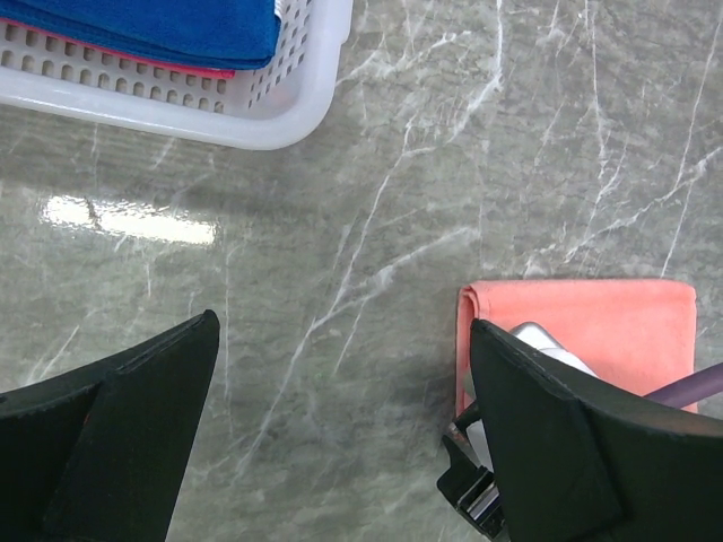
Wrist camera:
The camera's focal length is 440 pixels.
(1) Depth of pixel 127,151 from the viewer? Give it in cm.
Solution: 27.0 cm.
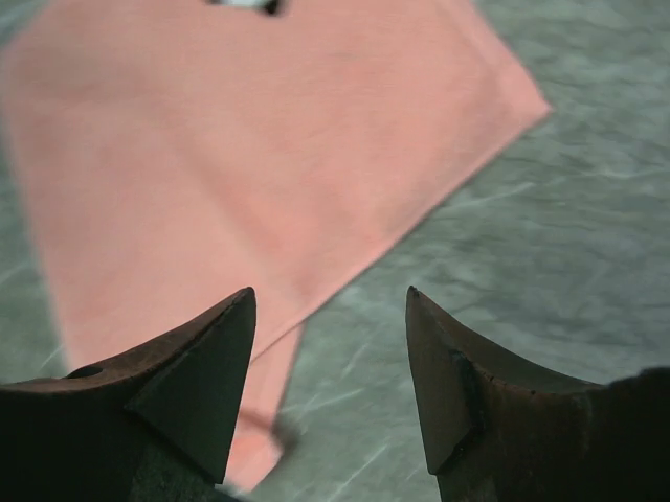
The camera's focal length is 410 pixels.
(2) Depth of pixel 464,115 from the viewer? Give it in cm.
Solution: 21.6 cm.
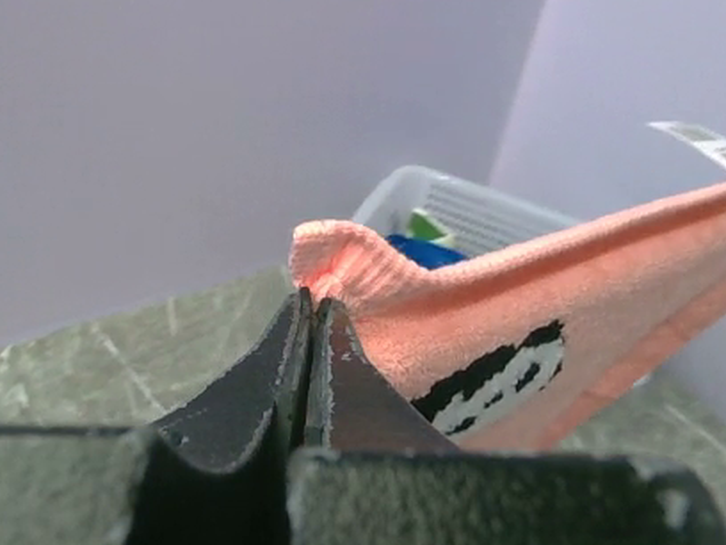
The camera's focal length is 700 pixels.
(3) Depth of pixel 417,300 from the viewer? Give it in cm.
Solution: 15.6 cm.
